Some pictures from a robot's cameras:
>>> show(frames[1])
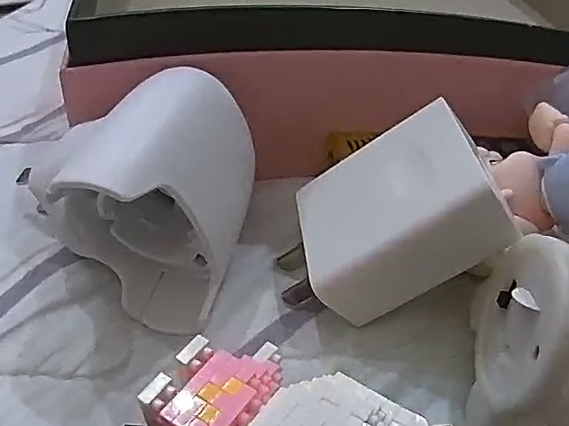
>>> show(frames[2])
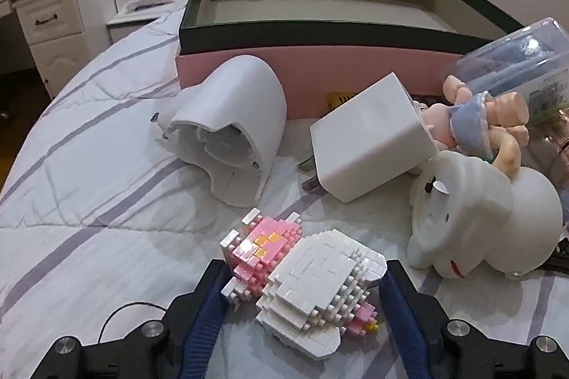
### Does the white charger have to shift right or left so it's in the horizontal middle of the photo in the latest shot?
left

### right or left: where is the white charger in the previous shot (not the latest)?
right

